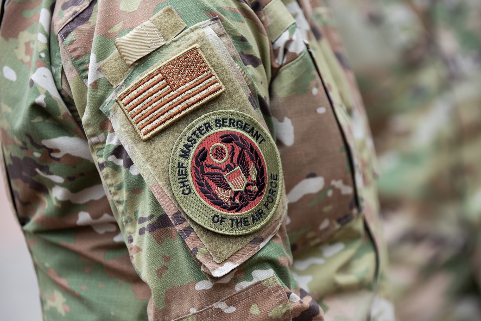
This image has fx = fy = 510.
* **the chief master sergeant patch seen at (226, 173) grip opening:** 10.1 centimetres
* **lens-to-chief master sergeant patch seen at (226, 173) distance:** 40.8 centimetres
